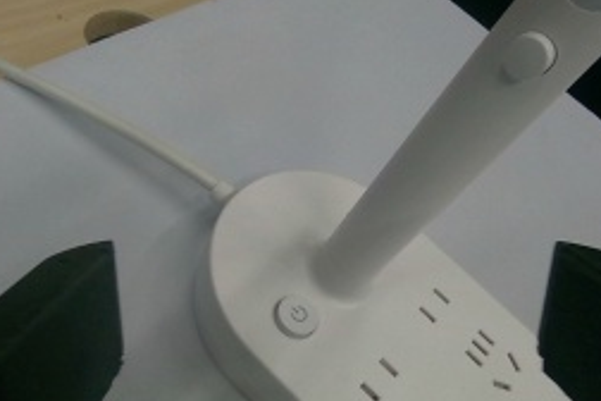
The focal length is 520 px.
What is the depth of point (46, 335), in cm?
7.1
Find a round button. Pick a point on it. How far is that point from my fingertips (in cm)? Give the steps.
Where the fingertips would meet: at (328, 268), depth ≈ 11.4 cm
Round button: at (296, 316), depth ≈ 18.2 cm
Forward = object depth − fingertip depth = 18.2 − 11.4 = 6.8 cm
Right of the fingertips ≈ -0.5 cm
Down from the fingertips ≈ 2.1 cm
Straight-line distance = √(forward² + right² + down²) = √(6.8² + (-0.5)² + 2.1²) = 7.1 cm
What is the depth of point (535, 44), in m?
0.10
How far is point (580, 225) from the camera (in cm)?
31.9
